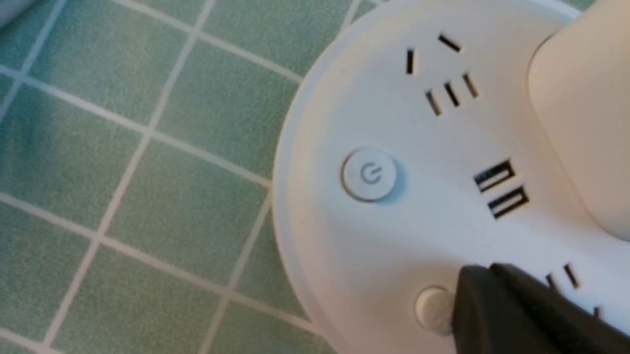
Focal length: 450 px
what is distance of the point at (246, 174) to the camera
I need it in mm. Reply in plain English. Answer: I'd say 156 mm.
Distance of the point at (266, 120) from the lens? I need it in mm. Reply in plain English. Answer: Roughly 158 mm.
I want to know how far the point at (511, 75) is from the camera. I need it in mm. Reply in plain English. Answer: 139 mm, roughly.
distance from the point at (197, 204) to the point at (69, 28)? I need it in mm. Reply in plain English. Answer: 77 mm
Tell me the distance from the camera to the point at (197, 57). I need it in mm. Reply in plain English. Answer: Depth: 158 mm.
